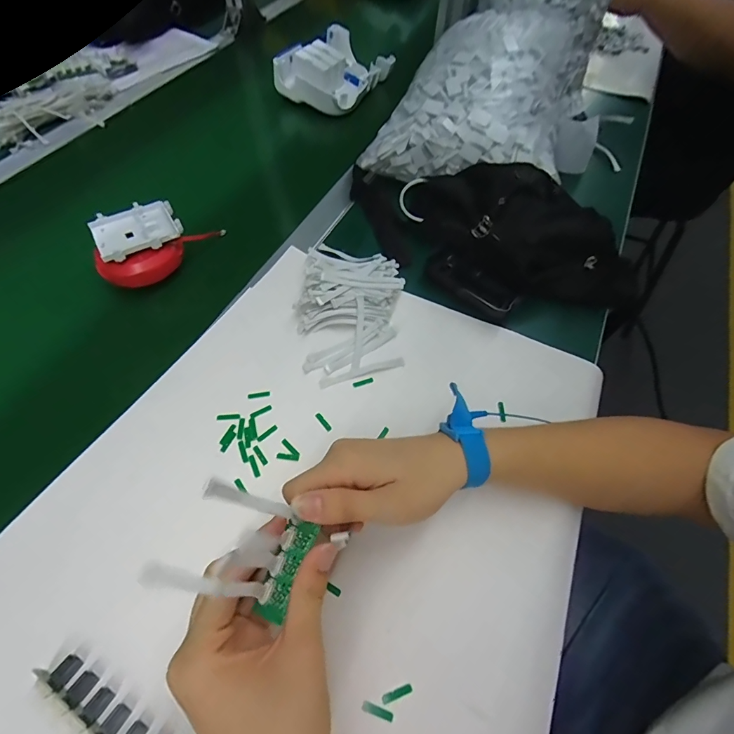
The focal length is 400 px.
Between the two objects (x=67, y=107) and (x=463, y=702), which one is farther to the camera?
(x=67, y=107)

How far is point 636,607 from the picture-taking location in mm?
447

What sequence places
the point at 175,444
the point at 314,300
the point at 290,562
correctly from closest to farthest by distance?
the point at 290,562 < the point at 175,444 < the point at 314,300

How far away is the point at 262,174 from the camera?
1085 millimetres

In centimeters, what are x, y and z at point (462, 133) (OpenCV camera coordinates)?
(11.8, -28.8, 49.7)

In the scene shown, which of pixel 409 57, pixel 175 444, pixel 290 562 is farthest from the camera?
pixel 409 57

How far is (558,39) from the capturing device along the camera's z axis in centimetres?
55.1

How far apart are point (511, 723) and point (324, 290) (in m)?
0.398

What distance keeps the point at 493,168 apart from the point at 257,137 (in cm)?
76.9

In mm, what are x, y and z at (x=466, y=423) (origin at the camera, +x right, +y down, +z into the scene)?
(77, 44, 314)

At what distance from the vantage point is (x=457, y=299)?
45.9 cm

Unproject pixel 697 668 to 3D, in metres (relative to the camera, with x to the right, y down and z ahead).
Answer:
(0.337, 0.307, 0.411)

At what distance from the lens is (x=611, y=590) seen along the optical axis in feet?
1.504

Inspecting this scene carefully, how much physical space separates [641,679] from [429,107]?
0.682 m

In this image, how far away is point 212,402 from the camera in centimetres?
38.5

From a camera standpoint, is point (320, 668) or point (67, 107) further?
point (67, 107)

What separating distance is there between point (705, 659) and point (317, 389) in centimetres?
49.3

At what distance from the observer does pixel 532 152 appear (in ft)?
1.615

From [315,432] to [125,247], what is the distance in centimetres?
27.9

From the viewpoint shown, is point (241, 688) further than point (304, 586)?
No

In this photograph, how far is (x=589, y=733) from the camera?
399 millimetres

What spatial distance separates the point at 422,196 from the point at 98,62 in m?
0.680

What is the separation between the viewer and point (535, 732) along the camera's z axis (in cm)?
29.0
